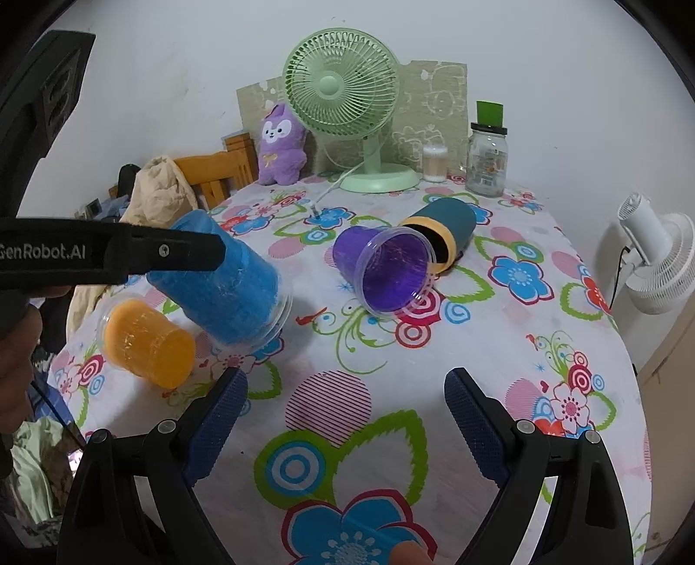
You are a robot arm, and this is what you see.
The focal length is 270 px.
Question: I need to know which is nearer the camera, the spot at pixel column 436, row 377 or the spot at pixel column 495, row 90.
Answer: the spot at pixel column 436, row 377

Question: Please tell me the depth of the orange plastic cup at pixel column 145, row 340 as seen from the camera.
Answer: 6.3in

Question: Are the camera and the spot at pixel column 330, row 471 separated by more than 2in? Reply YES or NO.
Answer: YES

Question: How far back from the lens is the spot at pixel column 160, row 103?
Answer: 23.0in

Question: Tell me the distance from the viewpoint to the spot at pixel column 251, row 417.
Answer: 6.7in

